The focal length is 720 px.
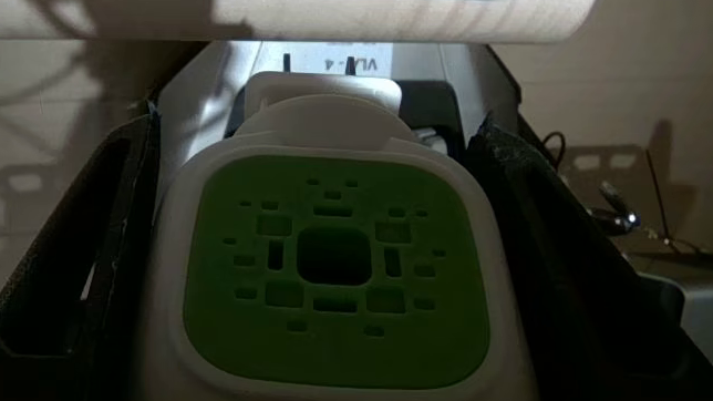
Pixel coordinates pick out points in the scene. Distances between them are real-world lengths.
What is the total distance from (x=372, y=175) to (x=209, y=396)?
0.129ft

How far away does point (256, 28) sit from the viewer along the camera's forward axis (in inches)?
11.84

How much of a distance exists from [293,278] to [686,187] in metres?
1.421

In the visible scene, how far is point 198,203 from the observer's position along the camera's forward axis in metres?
0.097

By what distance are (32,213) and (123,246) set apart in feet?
3.402

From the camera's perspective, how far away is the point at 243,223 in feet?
0.312

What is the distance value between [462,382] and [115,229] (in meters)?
0.050

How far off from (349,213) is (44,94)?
0.989 metres

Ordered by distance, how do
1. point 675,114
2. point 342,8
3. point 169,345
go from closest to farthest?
point 169,345 < point 342,8 < point 675,114

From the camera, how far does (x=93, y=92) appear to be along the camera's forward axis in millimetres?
993

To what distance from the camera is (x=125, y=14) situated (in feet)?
0.922

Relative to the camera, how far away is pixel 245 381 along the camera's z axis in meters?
0.080

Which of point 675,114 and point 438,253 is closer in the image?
point 438,253

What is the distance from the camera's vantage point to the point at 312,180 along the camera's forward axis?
102 millimetres

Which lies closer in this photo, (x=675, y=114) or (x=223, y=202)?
(x=223, y=202)

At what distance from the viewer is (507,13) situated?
32.5 centimetres

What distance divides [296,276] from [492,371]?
0.025m

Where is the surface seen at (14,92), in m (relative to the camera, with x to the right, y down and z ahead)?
(-0.481, -0.152, 0.958)

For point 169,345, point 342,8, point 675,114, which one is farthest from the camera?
point 675,114

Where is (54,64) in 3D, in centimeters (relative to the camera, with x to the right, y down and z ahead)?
(-42.4, -19.1, 96.2)

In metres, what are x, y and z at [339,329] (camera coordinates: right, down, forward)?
(-0.002, 0.015, 0.087)

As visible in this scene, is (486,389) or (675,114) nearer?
(486,389)

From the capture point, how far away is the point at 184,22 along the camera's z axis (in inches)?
11.41
